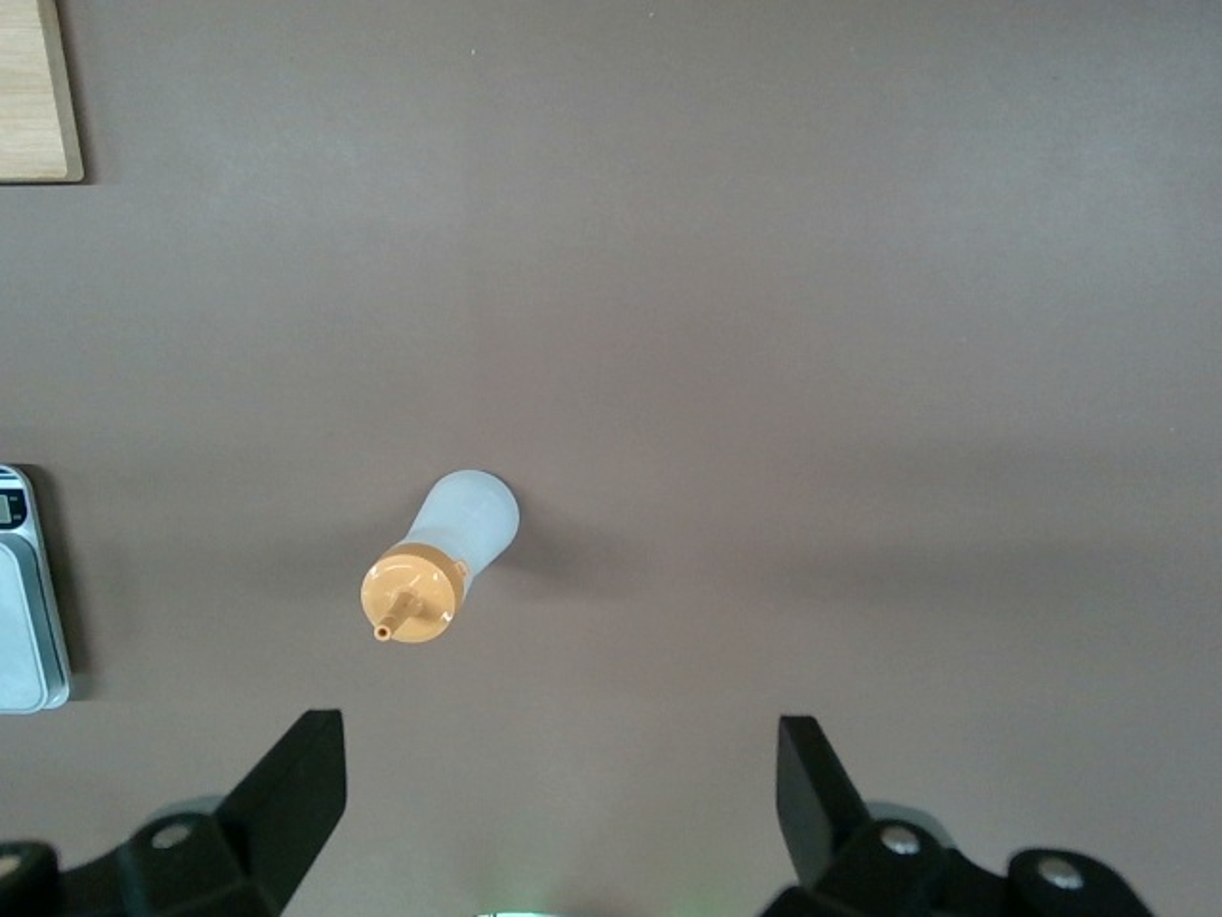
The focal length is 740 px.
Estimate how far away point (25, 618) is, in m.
0.56
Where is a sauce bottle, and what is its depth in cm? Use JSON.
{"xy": [443, 553], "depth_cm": 41.4}
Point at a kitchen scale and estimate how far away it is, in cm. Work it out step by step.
Position in the image: (29, 591)
Endpoints: (36, 503), (36, 711)
Size in the image = 711 - 503 = 208 px
True size ≈ 16.7 cm
Distance from the camera = focal length · true size / size in the image = 740 · 16.7 / 208 = 59.4 cm
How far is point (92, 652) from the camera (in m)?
0.60
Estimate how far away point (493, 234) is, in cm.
50.9
